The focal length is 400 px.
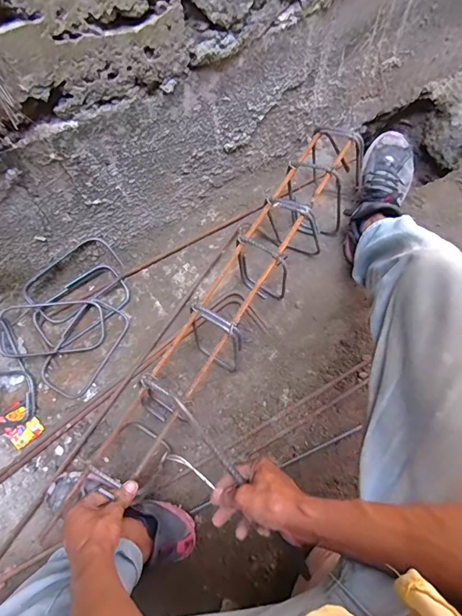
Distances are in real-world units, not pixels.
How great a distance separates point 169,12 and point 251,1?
14.4 centimetres

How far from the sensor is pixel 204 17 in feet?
1.94

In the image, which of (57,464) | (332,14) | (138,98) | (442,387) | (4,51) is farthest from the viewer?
(57,464)

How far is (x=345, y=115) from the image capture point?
0.99 metres

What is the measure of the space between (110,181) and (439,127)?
0.97 metres

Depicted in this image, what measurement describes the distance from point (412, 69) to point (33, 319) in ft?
3.54

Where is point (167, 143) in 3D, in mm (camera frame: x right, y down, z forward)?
(-116, -302, 740)

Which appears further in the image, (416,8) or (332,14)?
(416,8)

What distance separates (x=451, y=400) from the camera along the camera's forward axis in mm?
410

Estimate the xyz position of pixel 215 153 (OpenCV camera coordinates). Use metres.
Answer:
(-0.032, -0.320, 0.833)

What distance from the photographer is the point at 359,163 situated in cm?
85.5

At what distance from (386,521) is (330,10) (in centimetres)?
79.9

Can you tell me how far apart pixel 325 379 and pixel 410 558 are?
0.50 metres

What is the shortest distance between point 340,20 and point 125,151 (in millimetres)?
467

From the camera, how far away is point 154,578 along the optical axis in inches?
27.14

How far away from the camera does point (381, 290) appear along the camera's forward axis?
54.2 centimetres

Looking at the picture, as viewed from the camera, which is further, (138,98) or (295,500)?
(138,98)

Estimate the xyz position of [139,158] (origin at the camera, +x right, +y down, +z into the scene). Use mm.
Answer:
(-166, -272, 729)

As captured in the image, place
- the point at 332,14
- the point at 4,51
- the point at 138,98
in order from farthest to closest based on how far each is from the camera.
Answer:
1. the point at 332,14
2. the point at 138,98
3. the point at 4,51

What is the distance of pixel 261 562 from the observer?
2.431 ft

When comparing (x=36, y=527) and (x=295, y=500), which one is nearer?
(x=295, y=500)

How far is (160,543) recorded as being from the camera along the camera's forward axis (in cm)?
62.9

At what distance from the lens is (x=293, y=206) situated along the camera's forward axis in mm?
739
